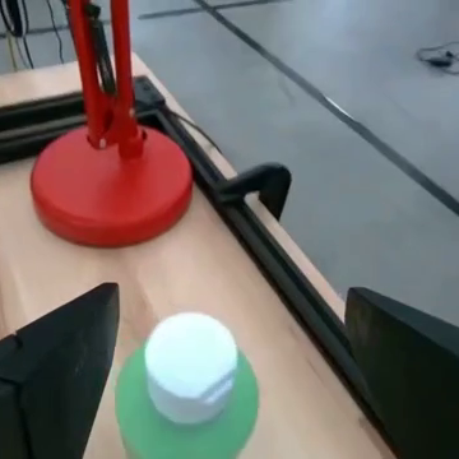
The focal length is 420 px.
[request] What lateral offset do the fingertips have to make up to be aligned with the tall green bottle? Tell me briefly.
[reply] Looks like 0.5 in to the left.
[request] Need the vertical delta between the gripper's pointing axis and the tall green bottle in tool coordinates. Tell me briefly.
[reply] Looks like 1.0 in down.
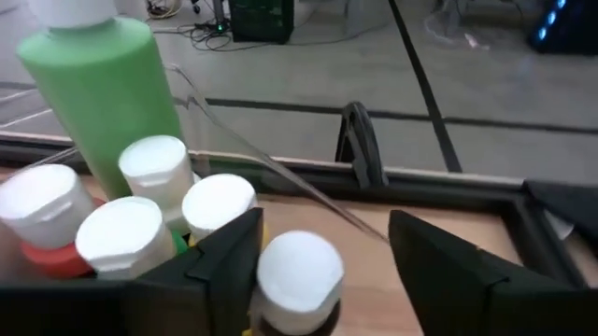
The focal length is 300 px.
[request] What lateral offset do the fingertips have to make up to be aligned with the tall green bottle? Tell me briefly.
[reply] Looks like 3.4 in to the left.
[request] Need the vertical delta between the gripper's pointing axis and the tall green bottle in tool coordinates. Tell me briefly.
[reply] Looks like 1.8 in up.
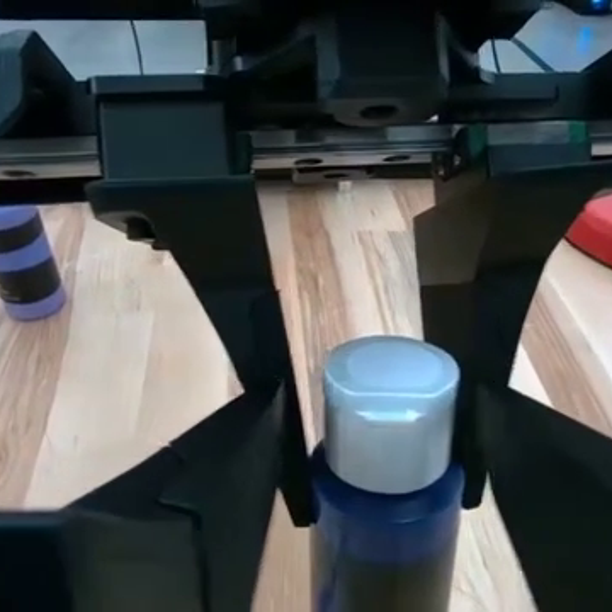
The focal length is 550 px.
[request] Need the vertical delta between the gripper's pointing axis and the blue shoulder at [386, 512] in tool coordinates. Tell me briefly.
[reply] Looks like 0.8 in down.
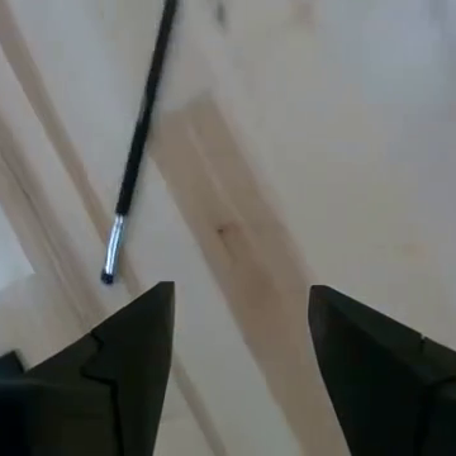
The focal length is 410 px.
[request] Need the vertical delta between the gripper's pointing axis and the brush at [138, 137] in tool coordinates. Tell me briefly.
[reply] Looks like 1.1 in up.
